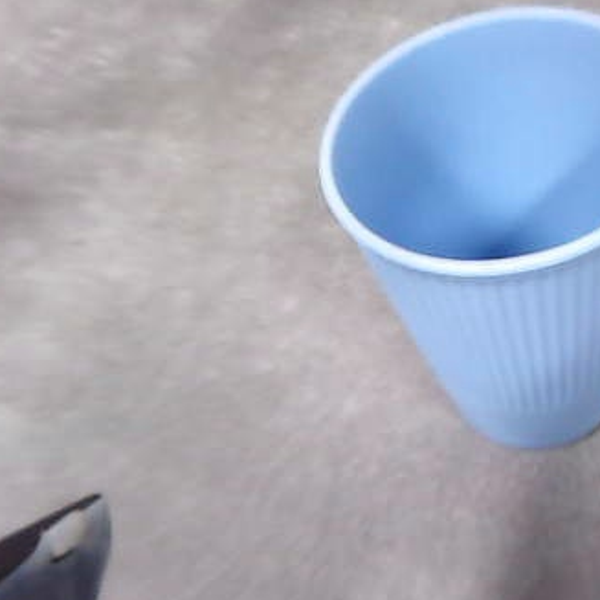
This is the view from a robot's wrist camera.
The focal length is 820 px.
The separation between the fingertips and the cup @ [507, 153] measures 13.1 cm.
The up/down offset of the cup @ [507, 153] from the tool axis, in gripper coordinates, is 4.2 cm up.
